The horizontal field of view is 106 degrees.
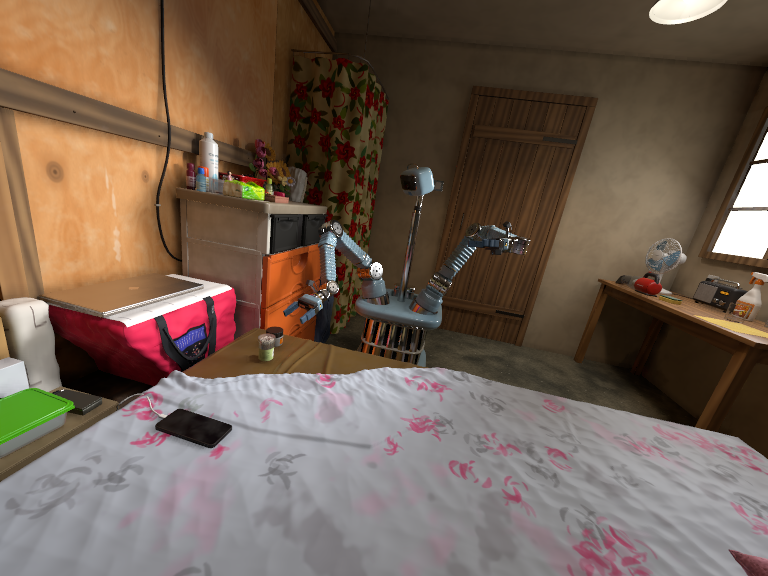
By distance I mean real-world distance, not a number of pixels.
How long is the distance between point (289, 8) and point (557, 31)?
1750 millimetres

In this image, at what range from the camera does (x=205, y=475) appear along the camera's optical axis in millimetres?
609

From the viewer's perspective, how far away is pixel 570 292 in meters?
2.557

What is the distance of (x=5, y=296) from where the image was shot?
79.7 cm

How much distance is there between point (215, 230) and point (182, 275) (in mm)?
316

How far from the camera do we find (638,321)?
8.253 feet

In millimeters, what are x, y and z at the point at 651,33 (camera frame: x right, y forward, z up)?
(1690, 1846, 1608)

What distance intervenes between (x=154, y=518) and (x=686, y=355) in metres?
3.105

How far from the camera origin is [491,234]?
148.1 centimetres

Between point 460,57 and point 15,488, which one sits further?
point 460,57

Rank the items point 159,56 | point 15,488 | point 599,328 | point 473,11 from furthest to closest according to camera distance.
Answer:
point 599,328 > point 473,11 > point 159,56 > point 15,488

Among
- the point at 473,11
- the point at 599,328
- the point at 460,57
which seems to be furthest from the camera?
the point at 599,328

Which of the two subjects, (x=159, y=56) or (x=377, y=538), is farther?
(x=159, y=56)

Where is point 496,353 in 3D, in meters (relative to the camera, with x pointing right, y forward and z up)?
(0.963, 2.502, -0.561)

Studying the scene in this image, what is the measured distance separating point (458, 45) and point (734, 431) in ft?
10.433

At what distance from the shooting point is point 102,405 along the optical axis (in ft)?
2.643

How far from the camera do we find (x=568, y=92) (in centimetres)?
221.5

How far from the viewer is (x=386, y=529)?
56.1cm

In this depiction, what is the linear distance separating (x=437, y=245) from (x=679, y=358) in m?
2.023

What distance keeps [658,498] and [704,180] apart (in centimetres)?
262.9

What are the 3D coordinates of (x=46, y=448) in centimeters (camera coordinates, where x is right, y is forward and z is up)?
(-77.9, 67.4, -37.0)

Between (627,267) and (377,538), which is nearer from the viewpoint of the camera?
(377,538)

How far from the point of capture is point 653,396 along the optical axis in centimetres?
220.0
